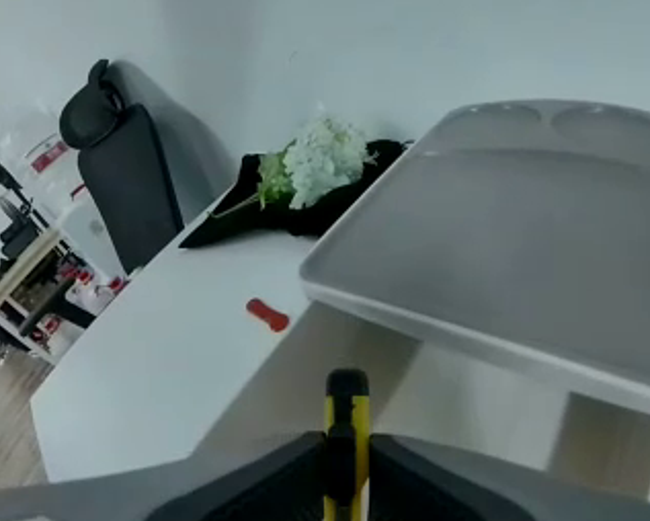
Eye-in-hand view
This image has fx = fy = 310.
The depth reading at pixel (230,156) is 67.3 centimetres.
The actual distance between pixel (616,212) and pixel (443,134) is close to 16.0 centimetres.
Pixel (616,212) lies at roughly 12.0 centimetres from the camera.
